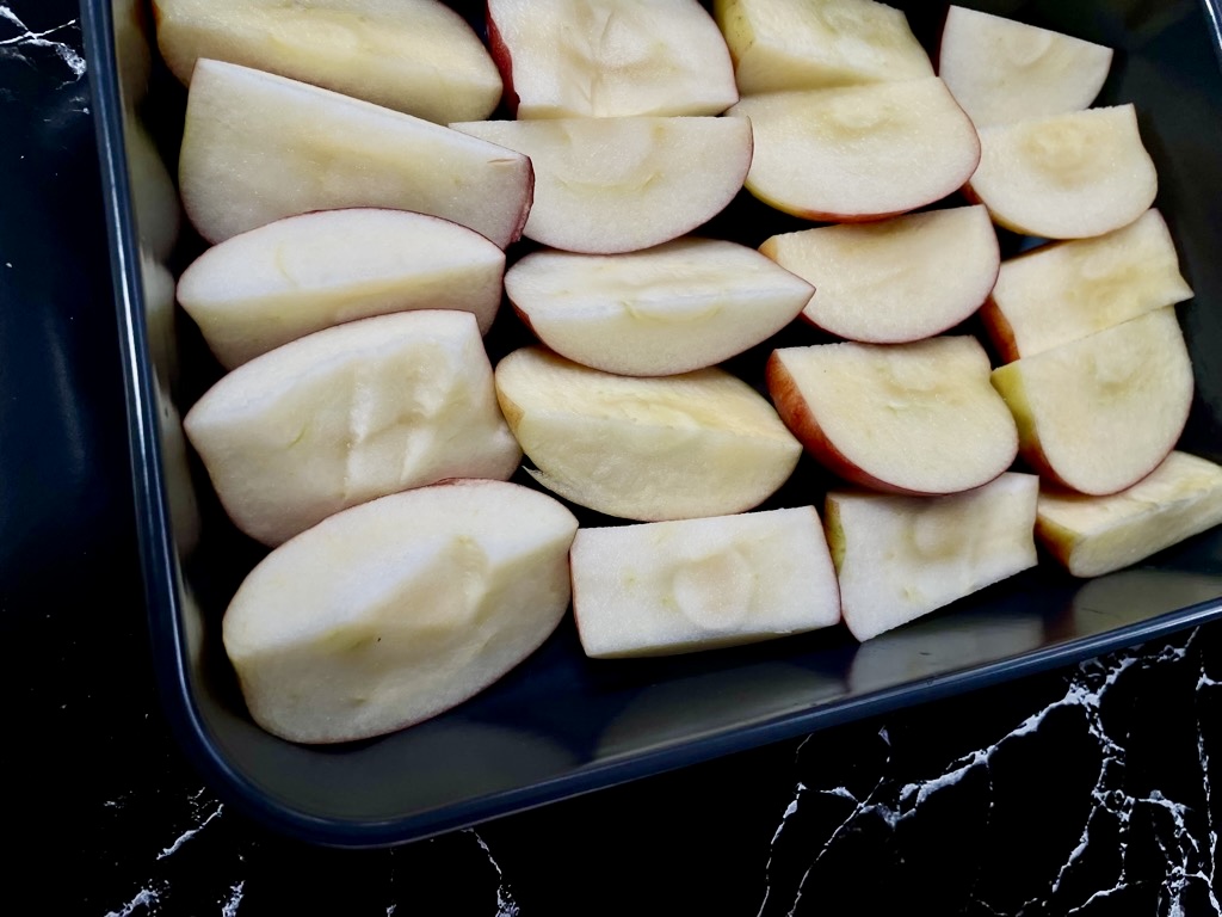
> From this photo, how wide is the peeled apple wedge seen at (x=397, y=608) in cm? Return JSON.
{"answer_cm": 4.2}
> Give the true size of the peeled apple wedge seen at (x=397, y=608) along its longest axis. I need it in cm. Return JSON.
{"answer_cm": 7.1}
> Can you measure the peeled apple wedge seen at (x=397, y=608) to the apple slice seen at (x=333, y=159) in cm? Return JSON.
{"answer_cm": 8.9}
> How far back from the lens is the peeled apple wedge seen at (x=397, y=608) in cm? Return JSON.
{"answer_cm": 28.9}
